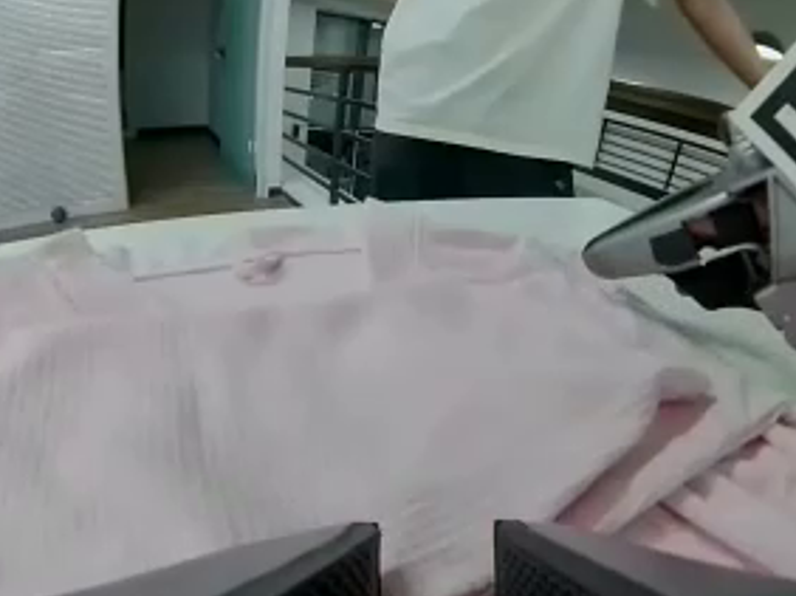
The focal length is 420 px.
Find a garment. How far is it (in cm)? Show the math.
Pixel: (413, 170)
Endpoints: (374, 166), (565, 166)
Size in pixels = 565 − 374 = 191 px
Physical size ≈ 35.4 cm
Distance from the camera = focal length × physical size / size in pixels = 420 × 35.4 / 191 = 77.8 cm
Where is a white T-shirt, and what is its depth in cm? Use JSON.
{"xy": [495, 63], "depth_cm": 62.9}
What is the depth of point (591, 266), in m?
0.27
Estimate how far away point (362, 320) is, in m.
0.25
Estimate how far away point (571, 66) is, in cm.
64.2
